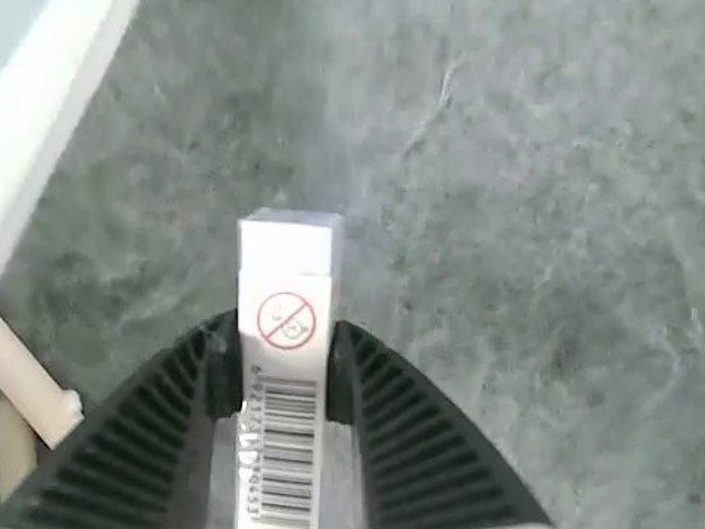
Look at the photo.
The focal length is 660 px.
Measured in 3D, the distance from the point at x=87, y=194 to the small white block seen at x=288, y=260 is 4 inches.
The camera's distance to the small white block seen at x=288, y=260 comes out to 5 inches.
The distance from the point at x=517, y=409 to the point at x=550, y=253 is 2 inches.
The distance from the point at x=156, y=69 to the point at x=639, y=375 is 7 inches.
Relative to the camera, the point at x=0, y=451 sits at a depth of 8 inches.
